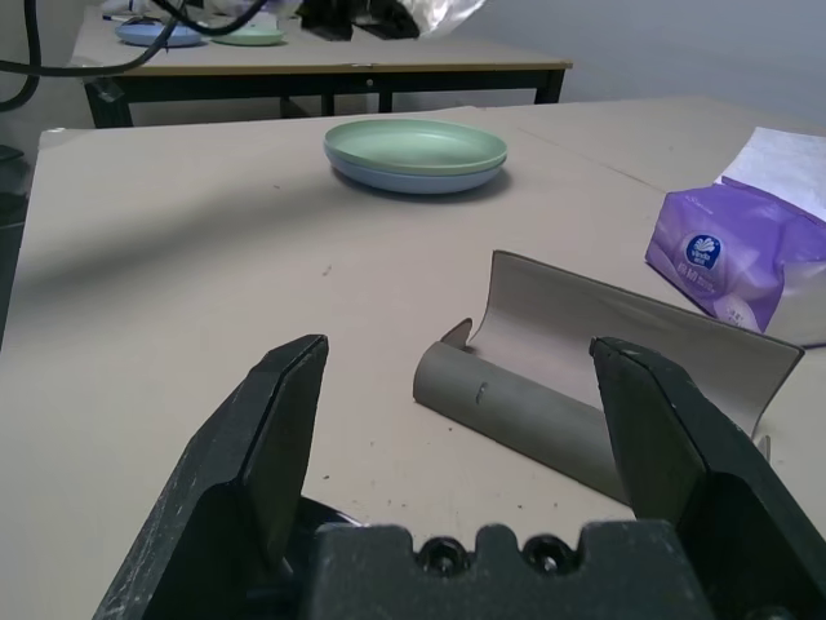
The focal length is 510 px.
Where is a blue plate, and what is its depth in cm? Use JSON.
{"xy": [405, 184], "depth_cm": 45.5}
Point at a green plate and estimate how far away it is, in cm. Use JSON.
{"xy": [400, 145], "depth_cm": 57.2}
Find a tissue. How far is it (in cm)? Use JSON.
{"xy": [738, 242], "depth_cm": 31.7}
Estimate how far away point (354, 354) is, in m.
0.274
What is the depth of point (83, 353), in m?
0.254
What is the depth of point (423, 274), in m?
0.354
